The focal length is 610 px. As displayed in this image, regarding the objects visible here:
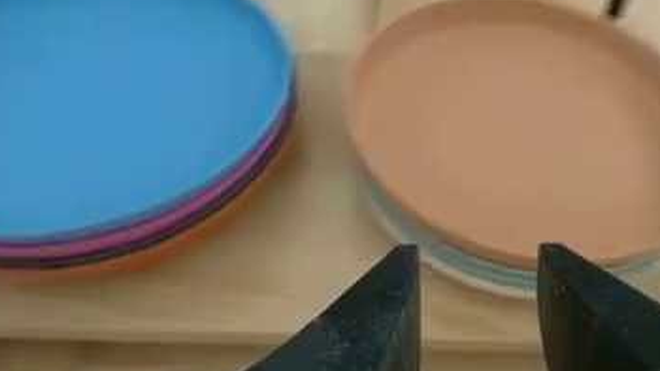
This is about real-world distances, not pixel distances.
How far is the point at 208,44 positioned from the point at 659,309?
1.037ft

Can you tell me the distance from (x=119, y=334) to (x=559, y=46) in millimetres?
285

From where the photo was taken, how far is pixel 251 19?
35.5 cm

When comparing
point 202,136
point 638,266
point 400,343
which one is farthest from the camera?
point 202,136

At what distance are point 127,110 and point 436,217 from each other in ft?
0.542

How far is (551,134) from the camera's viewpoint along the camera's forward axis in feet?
1.089

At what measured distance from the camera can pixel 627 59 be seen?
336 millimetres

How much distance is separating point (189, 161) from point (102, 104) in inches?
2.40

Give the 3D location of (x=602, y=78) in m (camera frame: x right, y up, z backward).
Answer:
(0.163, 0.064, -0.343)

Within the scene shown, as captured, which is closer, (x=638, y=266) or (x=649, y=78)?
(x=638, y=266)

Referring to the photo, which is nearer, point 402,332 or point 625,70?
point 402,332

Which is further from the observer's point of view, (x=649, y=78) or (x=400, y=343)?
(x=649, y=78)

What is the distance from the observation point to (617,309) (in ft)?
0.242

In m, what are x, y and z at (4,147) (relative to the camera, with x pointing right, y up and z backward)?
(-0.149, 0.018, -0.312)

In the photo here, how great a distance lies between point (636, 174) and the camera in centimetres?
30.5

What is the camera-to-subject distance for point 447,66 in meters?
0.354

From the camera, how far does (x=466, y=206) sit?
0.295m

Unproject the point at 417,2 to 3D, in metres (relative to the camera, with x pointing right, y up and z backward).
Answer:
(0.073, 0.152, -0.498)

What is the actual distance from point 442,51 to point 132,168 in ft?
0.592

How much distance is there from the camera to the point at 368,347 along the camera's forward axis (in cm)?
6.9

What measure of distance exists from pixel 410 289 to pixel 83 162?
0.254m

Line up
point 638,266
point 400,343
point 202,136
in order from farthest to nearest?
point 202,136 → point 638,266 → point 400,343

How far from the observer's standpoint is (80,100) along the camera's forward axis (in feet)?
1.087
